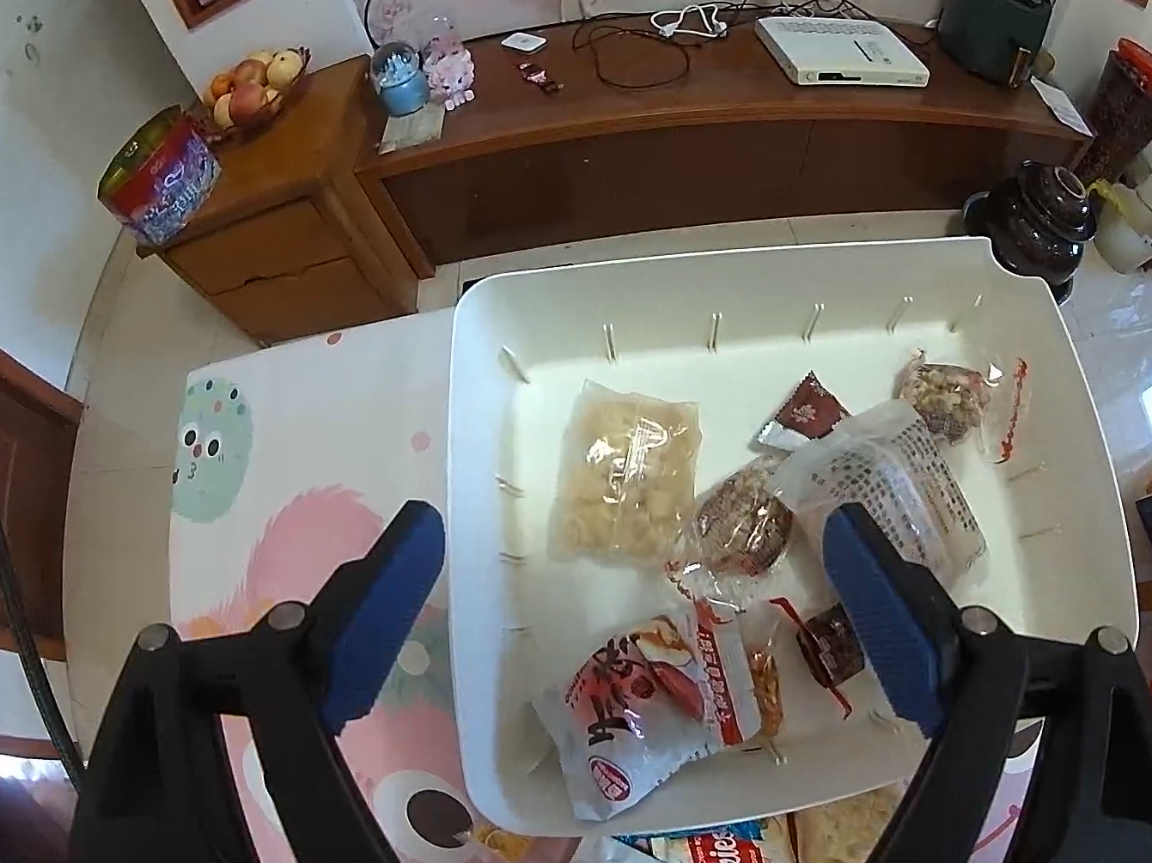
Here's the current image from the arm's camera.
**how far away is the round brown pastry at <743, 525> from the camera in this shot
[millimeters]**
240mm or so.

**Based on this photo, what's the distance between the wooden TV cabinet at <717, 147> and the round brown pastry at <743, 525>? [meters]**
Close to 0.864m.

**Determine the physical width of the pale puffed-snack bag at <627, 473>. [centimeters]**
Probably around 6.9cm.

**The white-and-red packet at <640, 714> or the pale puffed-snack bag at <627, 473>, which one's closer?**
The white-and-red packet is the nearer one.

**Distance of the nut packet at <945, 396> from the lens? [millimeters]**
It's about 253mm away.

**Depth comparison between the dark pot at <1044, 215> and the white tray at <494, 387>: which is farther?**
That's the dark pot.

